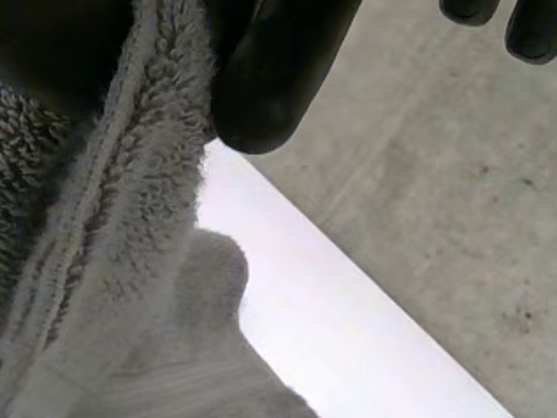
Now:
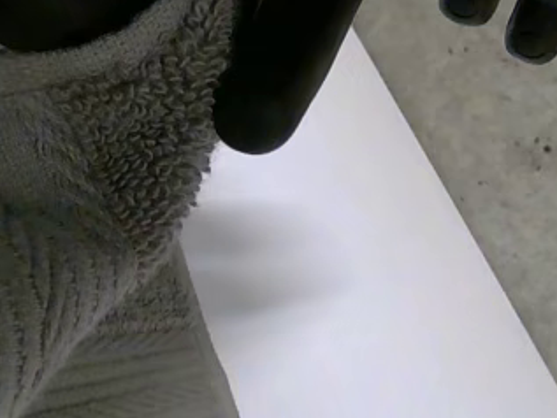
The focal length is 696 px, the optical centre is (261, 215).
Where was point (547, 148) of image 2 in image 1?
[528, 314]
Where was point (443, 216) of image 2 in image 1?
[466, 394]
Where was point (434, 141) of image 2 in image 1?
[439, 328]
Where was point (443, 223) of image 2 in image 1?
[468, 401]
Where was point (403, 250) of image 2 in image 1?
out of view
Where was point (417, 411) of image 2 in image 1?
out of view
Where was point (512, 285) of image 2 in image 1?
out of view
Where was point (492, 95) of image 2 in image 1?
[471, 283]
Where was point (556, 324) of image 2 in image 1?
out of view
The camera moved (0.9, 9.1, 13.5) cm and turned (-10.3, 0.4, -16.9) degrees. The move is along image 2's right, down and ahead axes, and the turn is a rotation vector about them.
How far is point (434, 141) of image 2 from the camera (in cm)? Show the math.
Match in image 1: (439, 328)
Lens distortion: small
With the camera's turn undone = (439, 328) rotated by (10.3, -0.4, 16.9) degrees = (409, 249)
Parallax in y = 249 - 141 = 108 px
Pixels from centre = 249 - 215 = 34 px
Depth = (focal length · move down - pixels from centre · move ahead) / parallax = (696 · 9.1 - 34 · 13.5) / 108 = (6333.6 - 459) / 108 = 5874.6 / 108 = 54.4 cm
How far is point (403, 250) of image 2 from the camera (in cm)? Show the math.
Match in image 1: out of view, so can't triangulate
Estimated depth ≈ 39.9 cm
